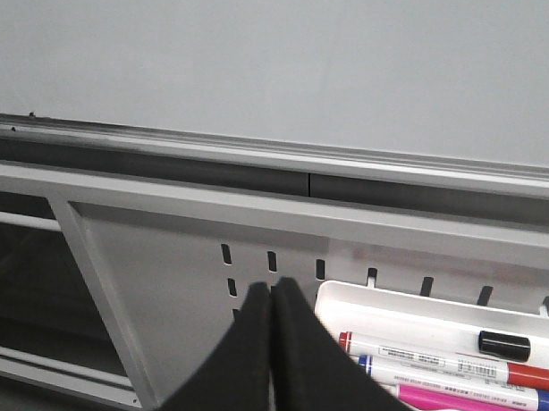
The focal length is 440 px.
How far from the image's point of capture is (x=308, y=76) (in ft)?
0.822

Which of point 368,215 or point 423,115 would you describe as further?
point 368,215

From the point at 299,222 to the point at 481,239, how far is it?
0.401 feet

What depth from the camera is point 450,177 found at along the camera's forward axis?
10.39 inches

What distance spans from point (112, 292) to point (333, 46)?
33.6cm

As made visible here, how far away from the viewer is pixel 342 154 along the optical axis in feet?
0.911

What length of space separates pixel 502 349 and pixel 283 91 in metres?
0.248

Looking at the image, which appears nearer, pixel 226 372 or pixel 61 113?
pixel 226 372

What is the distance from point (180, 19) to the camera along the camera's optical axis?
24.8cm

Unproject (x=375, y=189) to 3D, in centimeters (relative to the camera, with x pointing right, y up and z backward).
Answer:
(6.8, 1.1, -29.3)

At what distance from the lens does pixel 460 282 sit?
0.334 metres

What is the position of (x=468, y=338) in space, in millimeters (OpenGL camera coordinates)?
(149, -102, -343)

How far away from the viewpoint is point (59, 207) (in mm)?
375

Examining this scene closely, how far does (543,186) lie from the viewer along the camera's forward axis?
255 mm

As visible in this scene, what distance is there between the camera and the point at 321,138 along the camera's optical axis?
0.275 metres

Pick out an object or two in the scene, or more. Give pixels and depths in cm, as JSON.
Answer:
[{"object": "white tray", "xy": [415, 309], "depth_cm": 35.4}, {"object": "slotted panel", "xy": [192, 258], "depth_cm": 39.0}, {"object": "loose black cap", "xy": [504, 346], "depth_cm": 32.9}]

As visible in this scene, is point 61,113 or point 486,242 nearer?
point 486,242

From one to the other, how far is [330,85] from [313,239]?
131 millimetres
